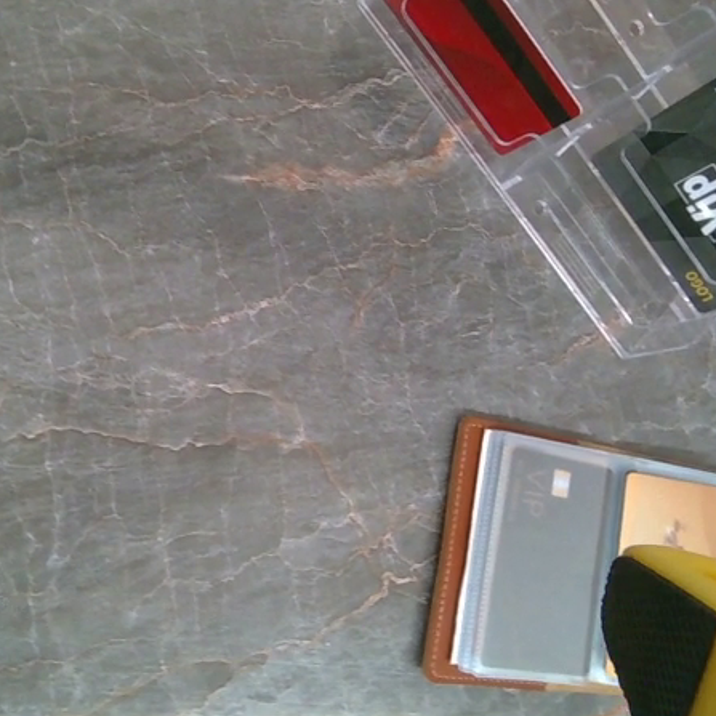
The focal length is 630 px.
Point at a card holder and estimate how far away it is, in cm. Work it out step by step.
Position in the image: (603, 495)
Edge pixels: (570, 688), (607, 446)
Apparent size = √((607 - 570)² + (688 - 446)²) = 245 px
True size ≈ 10.1 cm
Distance = focal length · true size / apparent size = 630 · 10.1 / 245 = 26.0 cm
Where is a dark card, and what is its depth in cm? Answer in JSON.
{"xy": [699, 180], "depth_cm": 24.4}
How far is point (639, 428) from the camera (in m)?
0.29
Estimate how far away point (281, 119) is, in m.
0.25
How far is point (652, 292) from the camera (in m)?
0.29
